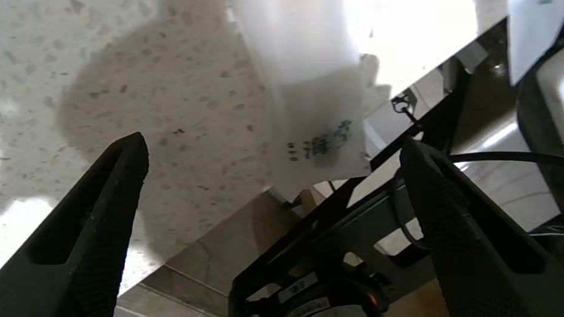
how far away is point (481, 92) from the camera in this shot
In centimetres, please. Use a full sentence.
The estimated depth of point (481, 92) from the camera is 29.3 centimetres.

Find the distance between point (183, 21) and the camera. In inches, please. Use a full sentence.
Point (183, 21) appears at a camera distance of 4.5 inches.

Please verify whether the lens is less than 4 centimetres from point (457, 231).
No

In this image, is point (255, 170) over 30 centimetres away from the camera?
No

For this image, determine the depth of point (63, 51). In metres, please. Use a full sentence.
The depth of point (63, 51) is 0.109 metres.

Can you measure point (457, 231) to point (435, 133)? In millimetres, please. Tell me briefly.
Straight-line distance, point (457, 231) to point (435, 133): 208 millimetres.

